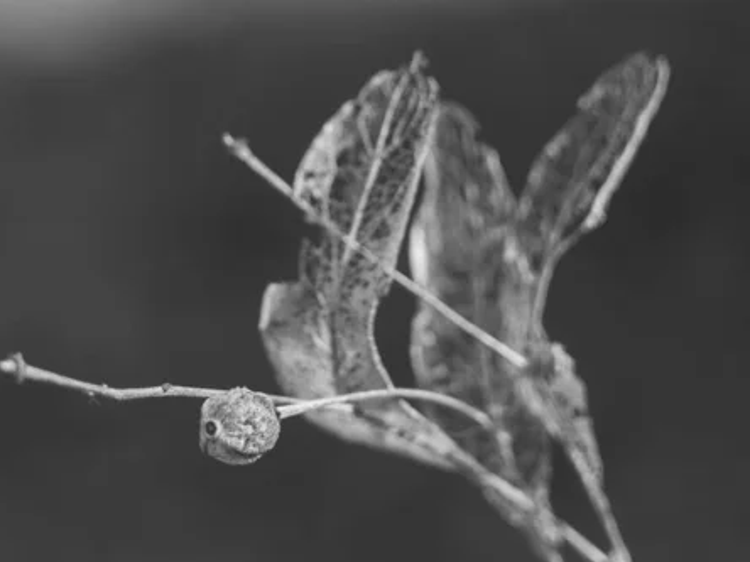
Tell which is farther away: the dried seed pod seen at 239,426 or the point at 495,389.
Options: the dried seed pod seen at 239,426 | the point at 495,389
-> the point at 495,389
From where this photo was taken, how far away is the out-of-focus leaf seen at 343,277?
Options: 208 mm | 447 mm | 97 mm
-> 208 mm
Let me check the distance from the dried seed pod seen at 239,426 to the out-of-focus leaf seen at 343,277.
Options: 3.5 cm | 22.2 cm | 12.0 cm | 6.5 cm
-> 3.5 cm
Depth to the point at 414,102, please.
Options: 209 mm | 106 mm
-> 209 mm
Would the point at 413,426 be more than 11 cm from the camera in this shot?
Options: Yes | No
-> Yes
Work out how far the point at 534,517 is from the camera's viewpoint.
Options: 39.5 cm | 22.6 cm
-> 22.6 cm
